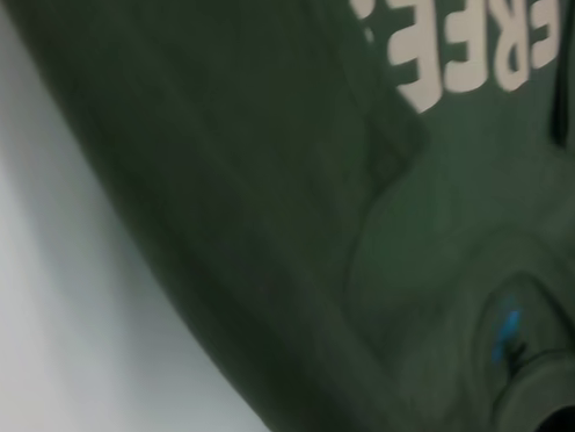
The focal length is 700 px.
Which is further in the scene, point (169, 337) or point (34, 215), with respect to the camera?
point (169, 337)

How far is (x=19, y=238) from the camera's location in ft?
0.54

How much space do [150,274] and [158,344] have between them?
2.1cm

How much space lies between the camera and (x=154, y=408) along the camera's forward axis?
0.661 feet

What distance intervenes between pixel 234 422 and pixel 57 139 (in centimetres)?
10.9

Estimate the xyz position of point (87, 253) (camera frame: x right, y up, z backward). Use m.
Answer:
(-0.051, -0.010, -0.179)

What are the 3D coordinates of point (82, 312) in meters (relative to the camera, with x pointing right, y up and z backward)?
(-0.053, -0.025, -0.180)

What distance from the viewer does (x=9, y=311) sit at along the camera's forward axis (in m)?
0.17

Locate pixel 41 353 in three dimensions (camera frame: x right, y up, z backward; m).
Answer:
(-0.061, -0.034, -0.173)

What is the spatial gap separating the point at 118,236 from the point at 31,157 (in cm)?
3.2

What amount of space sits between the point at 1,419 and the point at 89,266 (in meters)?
0.04

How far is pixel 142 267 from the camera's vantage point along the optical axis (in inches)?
7.59

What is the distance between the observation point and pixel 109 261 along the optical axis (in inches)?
7.28

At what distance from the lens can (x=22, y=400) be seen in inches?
6.72

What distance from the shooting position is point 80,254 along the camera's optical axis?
0.584ft

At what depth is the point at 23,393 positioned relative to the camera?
171 mm

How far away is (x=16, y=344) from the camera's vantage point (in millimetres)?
168

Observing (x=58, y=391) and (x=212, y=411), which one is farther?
(x=212, y=411)
